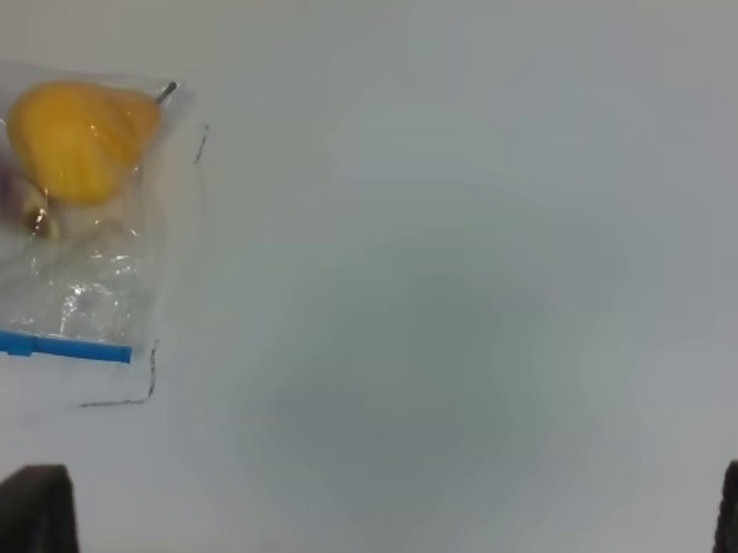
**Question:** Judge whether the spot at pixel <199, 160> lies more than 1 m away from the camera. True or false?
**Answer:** False.

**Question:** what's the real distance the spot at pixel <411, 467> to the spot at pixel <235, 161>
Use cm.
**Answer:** Around 23.5 cm, point to point.

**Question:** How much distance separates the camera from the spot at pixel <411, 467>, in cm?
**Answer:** It's 42.8 cm away.

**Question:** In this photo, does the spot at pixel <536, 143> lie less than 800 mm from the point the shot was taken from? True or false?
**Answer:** True.

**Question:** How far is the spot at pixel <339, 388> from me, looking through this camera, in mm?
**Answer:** About 458 mm.

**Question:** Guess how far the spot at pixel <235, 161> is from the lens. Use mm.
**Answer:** It's roughly 570 mm from the lens.

